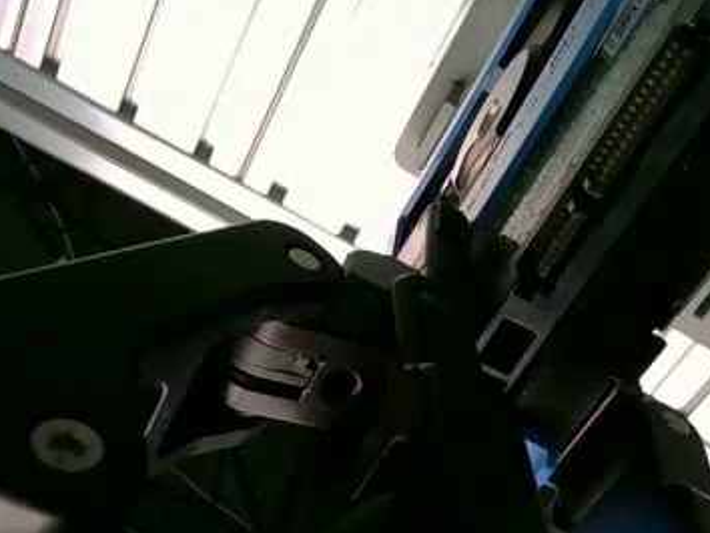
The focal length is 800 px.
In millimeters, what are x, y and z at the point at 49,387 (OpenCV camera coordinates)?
(-28, 11, 76)

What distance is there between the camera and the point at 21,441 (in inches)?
2.73

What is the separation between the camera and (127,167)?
1.358 ft

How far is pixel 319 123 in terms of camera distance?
385 mm

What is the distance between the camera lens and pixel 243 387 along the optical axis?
0.374ft

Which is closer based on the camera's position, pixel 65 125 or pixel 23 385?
pixel 23 385

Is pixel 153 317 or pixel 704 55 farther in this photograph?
pixel 704 55

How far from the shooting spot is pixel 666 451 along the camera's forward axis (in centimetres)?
11.0

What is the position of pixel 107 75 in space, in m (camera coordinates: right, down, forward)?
(-0.115, -0.089, 0.398)

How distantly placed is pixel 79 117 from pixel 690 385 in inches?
13.27

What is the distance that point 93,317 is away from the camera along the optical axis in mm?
87

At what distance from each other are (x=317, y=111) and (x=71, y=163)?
130 millimetres

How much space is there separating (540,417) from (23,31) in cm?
34.7

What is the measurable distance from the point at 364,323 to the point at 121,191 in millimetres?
324

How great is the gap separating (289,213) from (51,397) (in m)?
0.332

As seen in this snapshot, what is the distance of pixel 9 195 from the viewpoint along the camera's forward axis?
1.432 m

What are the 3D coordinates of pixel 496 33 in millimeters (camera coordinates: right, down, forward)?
(61, -99, 343)

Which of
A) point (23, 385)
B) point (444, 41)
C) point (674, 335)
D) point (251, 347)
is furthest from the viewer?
point (674, 335)

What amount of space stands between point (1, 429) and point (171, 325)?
0.081ft

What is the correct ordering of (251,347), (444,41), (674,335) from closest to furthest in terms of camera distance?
(251,347) < (444,41) < (674,335)

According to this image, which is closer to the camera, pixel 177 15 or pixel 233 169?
pixel 177 15

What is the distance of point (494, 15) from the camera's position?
34.1cm

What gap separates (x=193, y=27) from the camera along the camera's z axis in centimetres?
38.0
